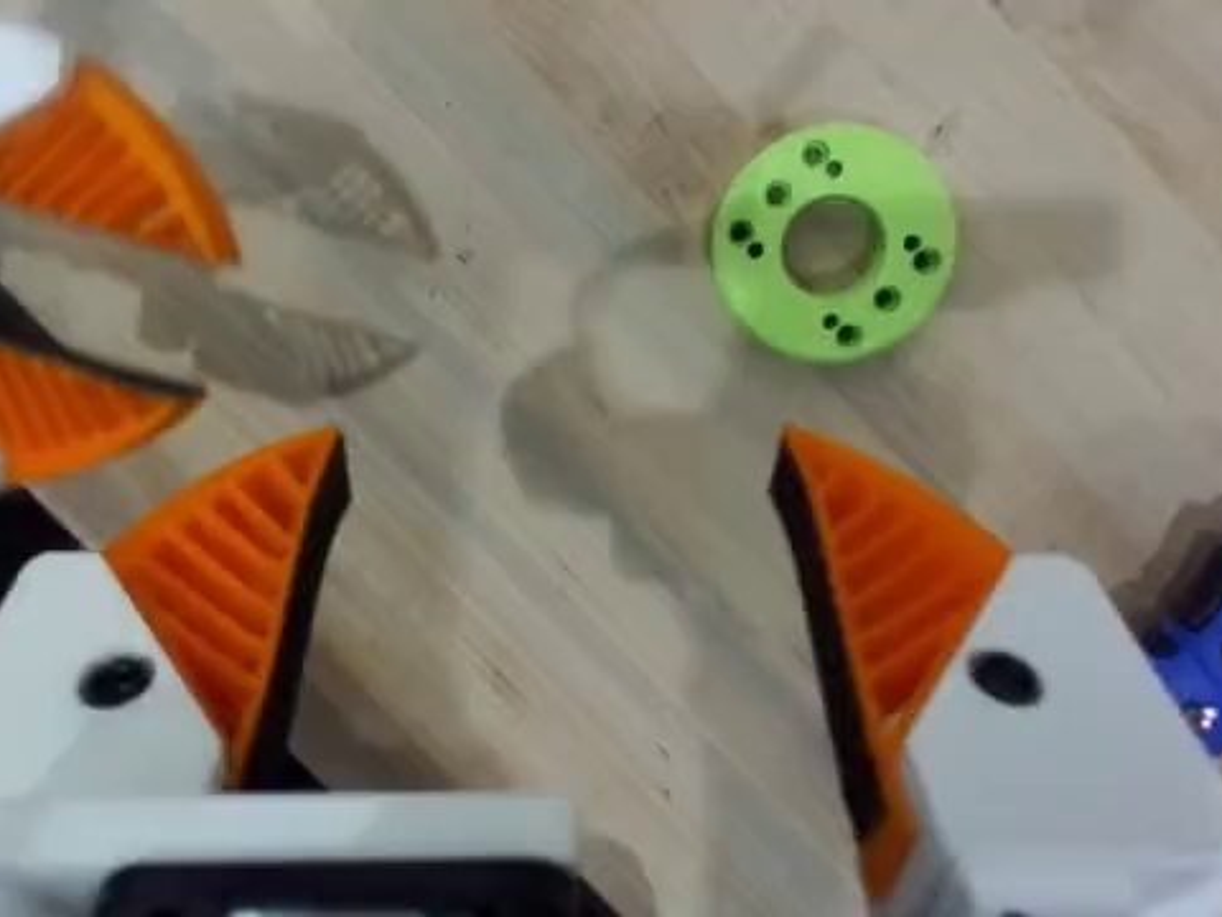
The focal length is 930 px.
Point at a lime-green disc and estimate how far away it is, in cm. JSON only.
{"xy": [831, 243], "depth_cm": 36.8}
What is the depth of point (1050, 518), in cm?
38.1
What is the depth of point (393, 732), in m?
0.451
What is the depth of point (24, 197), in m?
0.241
